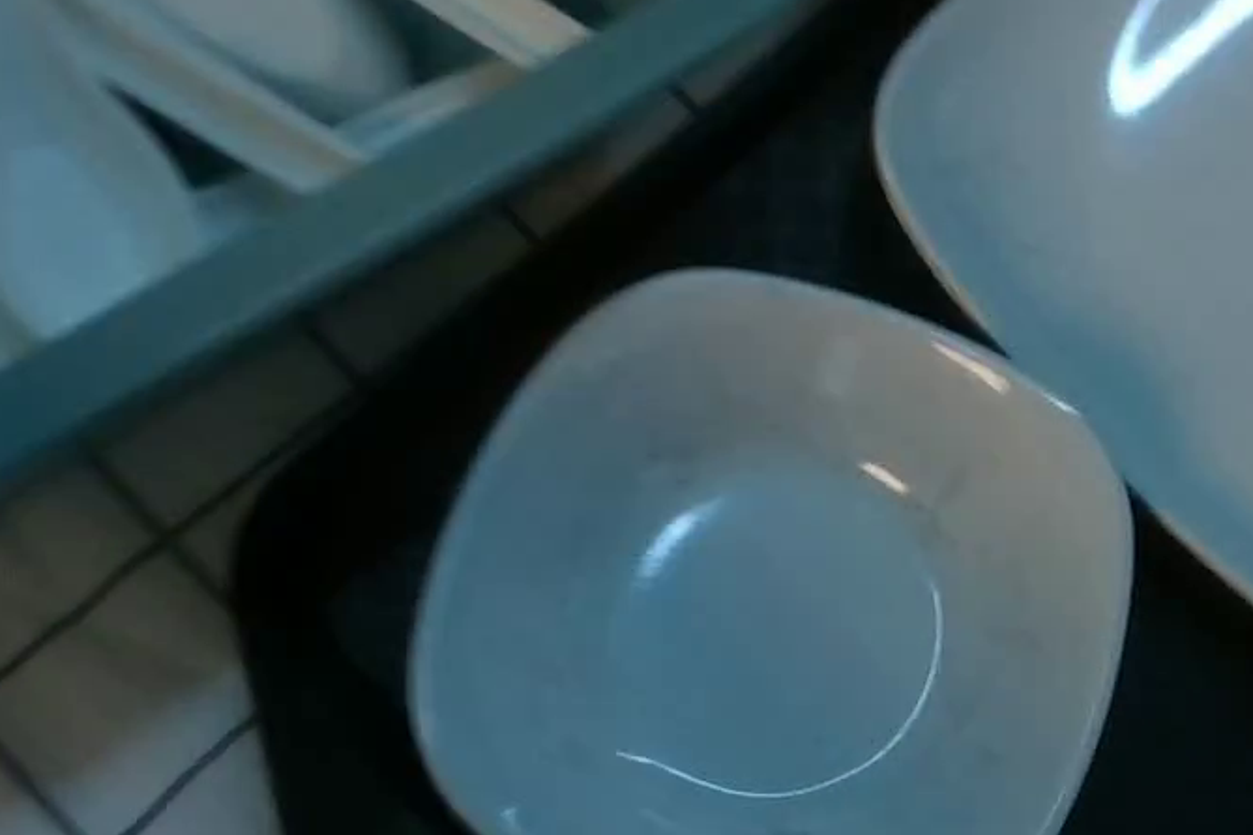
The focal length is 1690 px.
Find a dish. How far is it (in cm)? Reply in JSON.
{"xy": [761, 616], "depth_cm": 32.6}
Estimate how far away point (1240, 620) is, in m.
0.34
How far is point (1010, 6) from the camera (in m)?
0.37
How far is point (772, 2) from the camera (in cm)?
27.9
